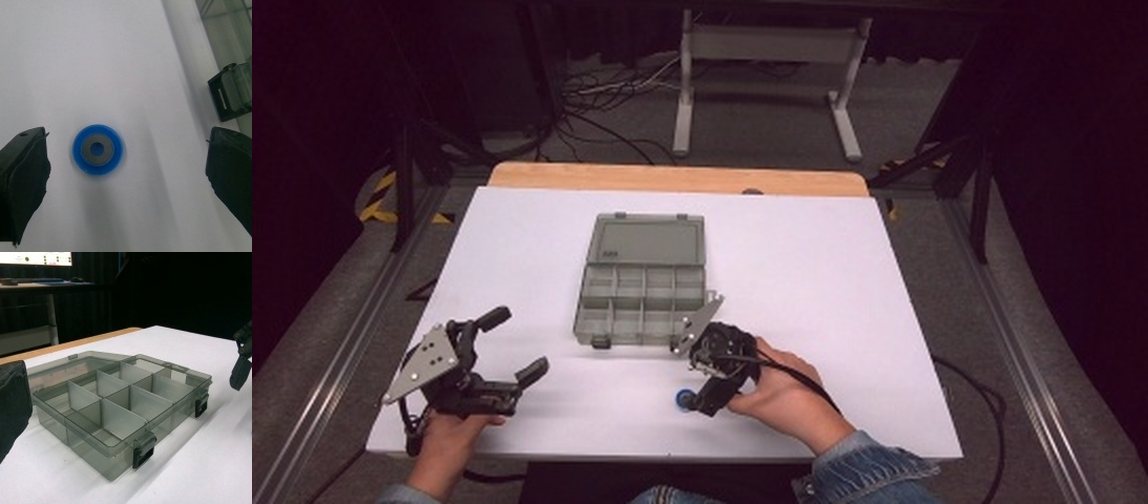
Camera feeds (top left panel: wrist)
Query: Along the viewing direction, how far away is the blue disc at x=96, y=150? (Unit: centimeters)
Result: 13.2 centimeters.
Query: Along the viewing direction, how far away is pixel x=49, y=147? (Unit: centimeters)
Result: 13.5 centimeters.
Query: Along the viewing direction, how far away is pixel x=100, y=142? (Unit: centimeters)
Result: 13.1 centimeters.
